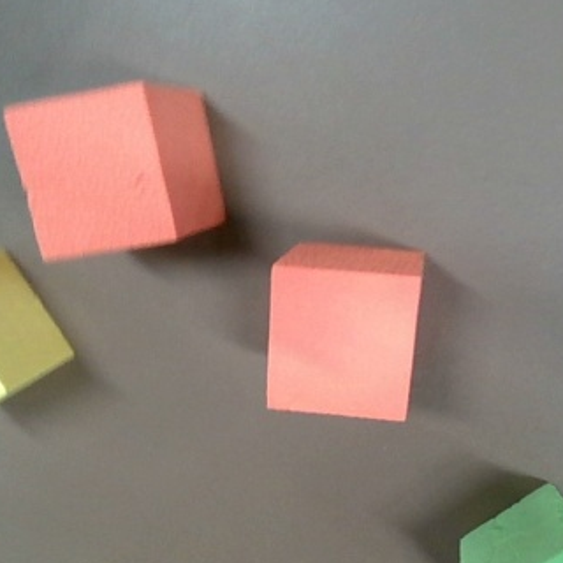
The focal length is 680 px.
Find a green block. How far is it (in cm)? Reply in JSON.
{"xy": [539, 541], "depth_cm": 31.4}
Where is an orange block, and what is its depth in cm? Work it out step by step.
Position in the image: (343, 299)
Opposite edges: (271, 323), (415, 336)
Size in pixels = sqrt((415 - 271)^2 + (336 - 323)^2) = 145 px
Real size ≈ 5.8 cm
Distance = focal length * real size / size in pixels = 680 * 5.8 / 145 = 27.2 cm
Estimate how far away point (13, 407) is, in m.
0.37
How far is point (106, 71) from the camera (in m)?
0.31
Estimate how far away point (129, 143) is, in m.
0.26
